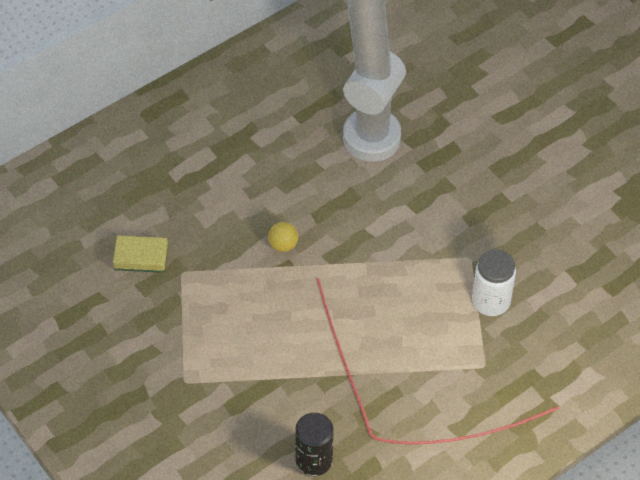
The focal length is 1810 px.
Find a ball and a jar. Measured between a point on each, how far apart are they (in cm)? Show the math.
Ball: at (283, 236), depth ≈ 342.2 cm
Jar: at (493, 282), depth ≈ 329.1 cm
Offset in the image plane ≈ 39.4 cm
Depth offset = 342.2 - 329.1 = 13.1 cm
Total distance = √(offset in the image plane² + depth offset²) = √(39.4² + 13.1²) = 41.5 cm
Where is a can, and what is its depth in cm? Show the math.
Location: (314, 444)
Edges: (295, 444), (332, 444)
Span in the image = 332 - 295 = 37 px
Actual span ≈ 6.4 cm
Depth = focal length · actual span / span in the image = 1810 · 6.4 / 37 = 313.1 cm
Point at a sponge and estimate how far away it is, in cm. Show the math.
Location: (140, 254)
Edges: (114, 252), (166, 255)
Span in the image = √((166 - 114)² + (255 - 252)²) = 52 px
Actual span ≈ 9.9 cm
Depth = focal length · actual span / span in the image = 1810 · 9.9 / 52 = 344.6 cm
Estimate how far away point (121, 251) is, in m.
3.43
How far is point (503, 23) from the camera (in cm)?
379.3
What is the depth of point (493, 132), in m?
3.63
